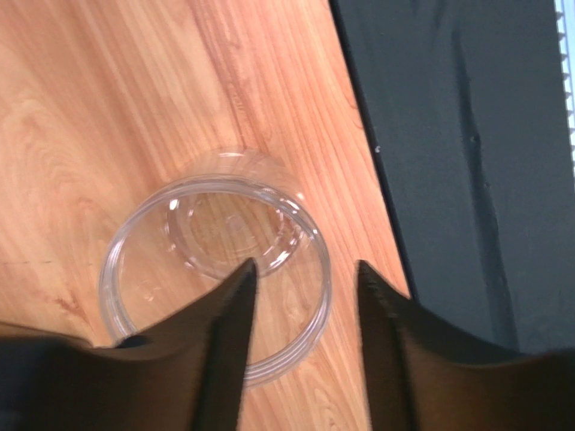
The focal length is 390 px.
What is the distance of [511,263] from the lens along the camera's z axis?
253 millimetres

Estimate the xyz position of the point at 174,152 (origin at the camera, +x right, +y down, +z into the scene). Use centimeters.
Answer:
(-6.3, -3.5, 22.3)

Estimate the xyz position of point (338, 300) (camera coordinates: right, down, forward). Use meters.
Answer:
(0.034, 0.056, 0.256)

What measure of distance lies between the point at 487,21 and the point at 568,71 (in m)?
0.060

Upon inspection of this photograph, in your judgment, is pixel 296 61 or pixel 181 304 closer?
pixel 296 61

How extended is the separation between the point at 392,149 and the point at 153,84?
0.455 ft

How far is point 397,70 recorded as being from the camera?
0.703 ft

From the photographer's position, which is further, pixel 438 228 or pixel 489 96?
pixel 438 228

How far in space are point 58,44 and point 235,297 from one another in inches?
7.09

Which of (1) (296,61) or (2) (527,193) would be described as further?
(2) (527,193)

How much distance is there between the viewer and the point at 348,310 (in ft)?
0.848

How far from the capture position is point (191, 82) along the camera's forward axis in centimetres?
21.3

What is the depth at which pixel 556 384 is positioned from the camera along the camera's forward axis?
3.4cm

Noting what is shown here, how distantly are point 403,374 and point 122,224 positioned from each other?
199mm

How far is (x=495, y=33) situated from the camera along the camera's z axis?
0.687ft

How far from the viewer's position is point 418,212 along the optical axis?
23.9 centimetres

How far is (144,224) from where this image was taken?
23.3cm

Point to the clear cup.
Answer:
(217, 224)
